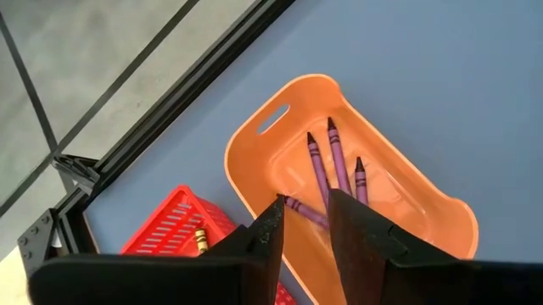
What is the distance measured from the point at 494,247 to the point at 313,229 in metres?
0.126

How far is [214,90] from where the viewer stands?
0.301 meters

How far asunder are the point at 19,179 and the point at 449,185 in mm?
2368

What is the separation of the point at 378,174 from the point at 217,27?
1424 millimetres

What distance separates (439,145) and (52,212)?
1.358ft

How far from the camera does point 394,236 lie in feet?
0.219

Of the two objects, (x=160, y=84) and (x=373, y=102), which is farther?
(x=160, y=84)

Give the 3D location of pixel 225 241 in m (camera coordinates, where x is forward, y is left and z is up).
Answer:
(0.064, 0.011, -0.020)

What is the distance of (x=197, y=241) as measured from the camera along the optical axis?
10.28 inches

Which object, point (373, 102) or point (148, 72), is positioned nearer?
point (373, 102)

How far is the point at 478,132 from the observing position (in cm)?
20.5

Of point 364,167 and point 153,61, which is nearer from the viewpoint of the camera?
point 364,167

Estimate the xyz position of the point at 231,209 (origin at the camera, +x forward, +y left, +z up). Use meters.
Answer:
(0.265, 0.041, -0.053)

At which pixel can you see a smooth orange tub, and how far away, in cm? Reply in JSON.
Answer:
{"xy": [255, 152], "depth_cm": 23.1}

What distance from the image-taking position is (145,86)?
1516 mm

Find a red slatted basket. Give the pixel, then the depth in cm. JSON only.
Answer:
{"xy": [170, 229], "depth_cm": 24.5}

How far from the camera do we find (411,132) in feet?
0.729

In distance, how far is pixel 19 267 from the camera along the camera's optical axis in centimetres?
34.9

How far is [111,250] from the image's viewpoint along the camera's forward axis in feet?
1.003
